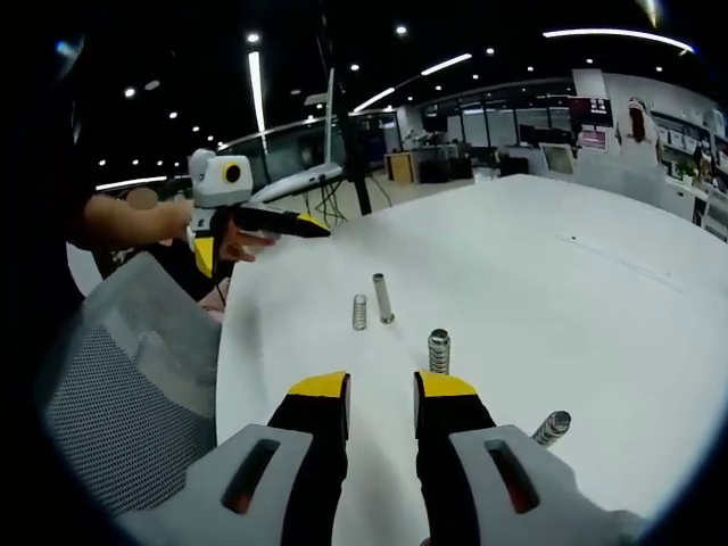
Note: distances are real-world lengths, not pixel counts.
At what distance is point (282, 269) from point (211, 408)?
0.31m

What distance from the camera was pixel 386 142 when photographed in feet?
17.87

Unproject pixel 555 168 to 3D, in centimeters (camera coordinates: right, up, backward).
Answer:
(183.8, 101.6, -176.3)

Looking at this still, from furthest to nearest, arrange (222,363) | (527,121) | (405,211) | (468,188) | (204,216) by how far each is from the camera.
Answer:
(527,121) > (468,188) > (405,211) > (222,363) > (204,216)

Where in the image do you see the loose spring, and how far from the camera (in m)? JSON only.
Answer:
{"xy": [360, 311], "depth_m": 0.286}

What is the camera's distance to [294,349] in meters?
0.25

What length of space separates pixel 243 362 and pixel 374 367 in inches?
6.19

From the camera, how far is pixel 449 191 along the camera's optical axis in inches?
30.15

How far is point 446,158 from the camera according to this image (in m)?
4.82

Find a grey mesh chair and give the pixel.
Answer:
(124, 377)

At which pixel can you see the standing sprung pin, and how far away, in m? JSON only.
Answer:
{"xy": [437, 348], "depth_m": 0.162}

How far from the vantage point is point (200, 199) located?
8.25 inches

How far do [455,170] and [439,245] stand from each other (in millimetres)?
5199

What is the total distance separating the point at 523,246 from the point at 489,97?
595.2cm

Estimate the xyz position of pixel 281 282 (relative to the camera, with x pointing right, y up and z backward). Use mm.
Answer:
(-164, -23, -407)

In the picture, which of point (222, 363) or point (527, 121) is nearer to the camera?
point (222, 363)

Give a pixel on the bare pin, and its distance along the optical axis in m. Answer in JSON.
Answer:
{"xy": [383, 297], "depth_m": 0.250}

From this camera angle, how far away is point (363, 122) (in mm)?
5198

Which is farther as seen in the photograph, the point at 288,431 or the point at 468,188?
the point at 468,188

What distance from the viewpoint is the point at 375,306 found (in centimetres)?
29.4

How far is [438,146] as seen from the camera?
476.7 centimetres
